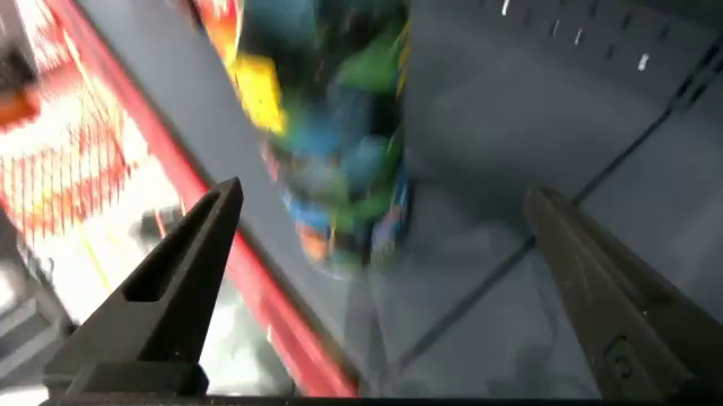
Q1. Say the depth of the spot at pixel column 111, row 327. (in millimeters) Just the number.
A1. 69

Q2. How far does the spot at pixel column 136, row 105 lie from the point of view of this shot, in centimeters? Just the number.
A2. 36.8

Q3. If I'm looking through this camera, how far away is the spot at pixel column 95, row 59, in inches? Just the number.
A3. 16.8

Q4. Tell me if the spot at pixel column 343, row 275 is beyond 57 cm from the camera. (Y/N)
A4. N.

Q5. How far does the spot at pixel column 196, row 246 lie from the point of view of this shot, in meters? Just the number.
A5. 0.090

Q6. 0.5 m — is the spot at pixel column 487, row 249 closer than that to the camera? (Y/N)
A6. Y.

